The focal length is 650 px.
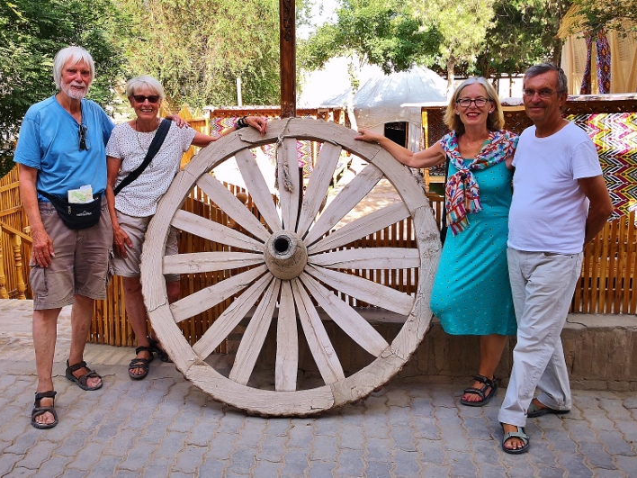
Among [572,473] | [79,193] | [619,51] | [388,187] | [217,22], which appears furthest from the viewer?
[217,22]

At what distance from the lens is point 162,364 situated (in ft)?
13.1

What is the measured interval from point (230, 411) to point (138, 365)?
76 cm

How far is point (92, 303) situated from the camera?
3.68 meters

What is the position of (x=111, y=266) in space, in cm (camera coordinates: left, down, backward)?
(118, 16, -365)

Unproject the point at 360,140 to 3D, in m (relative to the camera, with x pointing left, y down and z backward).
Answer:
(-0.23, -0.53, -3.49)

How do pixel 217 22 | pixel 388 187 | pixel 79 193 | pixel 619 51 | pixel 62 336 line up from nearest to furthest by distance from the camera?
1. pixel 79 193
2. pixel 62 336
3. pixel 619 51
4. pixel 388 187
5. pixel 217 22

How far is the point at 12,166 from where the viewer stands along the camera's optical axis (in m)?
10.4

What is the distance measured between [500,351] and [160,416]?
1.80 meters

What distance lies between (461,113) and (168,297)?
6.52ft

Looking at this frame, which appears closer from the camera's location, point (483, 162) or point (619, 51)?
point (483, 162)

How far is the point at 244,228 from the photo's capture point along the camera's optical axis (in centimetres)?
375

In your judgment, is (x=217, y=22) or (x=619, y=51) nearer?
(x=619, y=51)

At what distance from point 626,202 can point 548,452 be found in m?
3.72

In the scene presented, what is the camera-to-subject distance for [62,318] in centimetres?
534

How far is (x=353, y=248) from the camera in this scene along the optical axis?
3740mm

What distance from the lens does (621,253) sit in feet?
12.3

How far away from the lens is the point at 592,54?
8196 mm

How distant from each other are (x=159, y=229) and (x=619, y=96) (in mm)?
4410

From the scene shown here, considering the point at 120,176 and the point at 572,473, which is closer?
the point at 572,473

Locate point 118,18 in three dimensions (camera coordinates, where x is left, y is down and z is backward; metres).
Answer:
(4.86, -5.35, -15.62)

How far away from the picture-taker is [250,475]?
110 inches

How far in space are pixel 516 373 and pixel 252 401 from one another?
4.34 feet
